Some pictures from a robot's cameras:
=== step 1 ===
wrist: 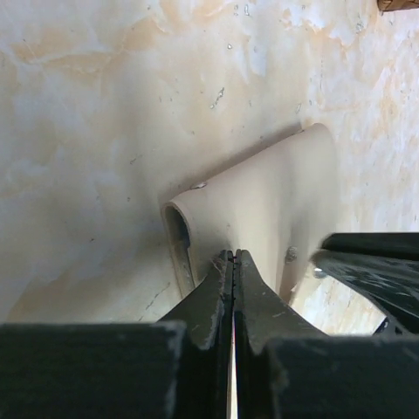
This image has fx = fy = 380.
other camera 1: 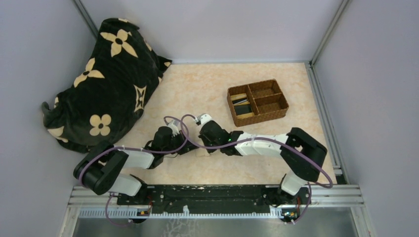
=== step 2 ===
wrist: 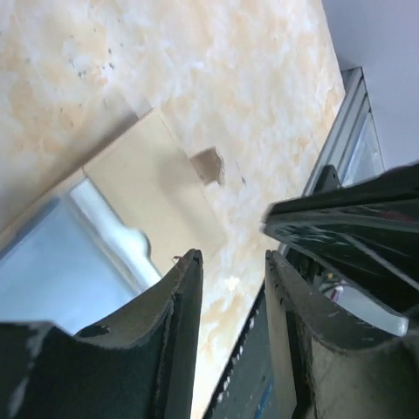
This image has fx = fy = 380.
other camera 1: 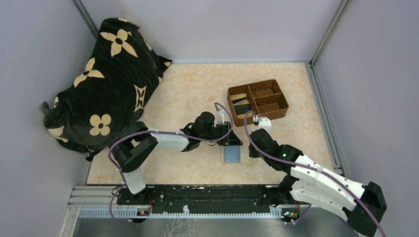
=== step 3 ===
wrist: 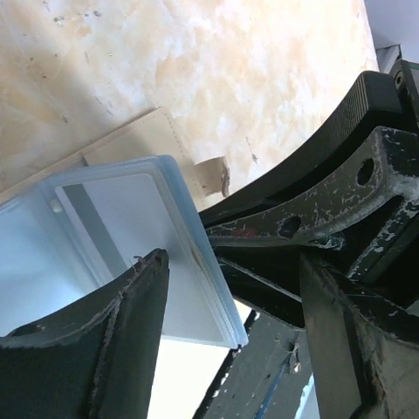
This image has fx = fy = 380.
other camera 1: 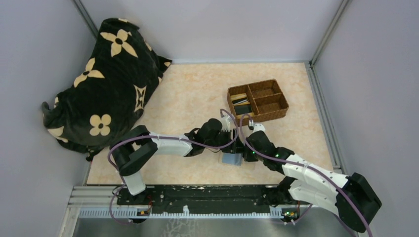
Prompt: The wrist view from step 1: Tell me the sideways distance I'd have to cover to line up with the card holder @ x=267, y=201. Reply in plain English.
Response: Should be 1.6 centimeters to the right.

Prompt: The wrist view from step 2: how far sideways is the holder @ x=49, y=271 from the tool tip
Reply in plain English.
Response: Looks like 8.6 centimeters to the left.

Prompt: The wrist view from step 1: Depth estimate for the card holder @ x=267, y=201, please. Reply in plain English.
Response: Somewhere near 17.6 centimeters.

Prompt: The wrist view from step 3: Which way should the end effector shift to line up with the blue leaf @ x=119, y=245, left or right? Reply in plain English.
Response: Left.

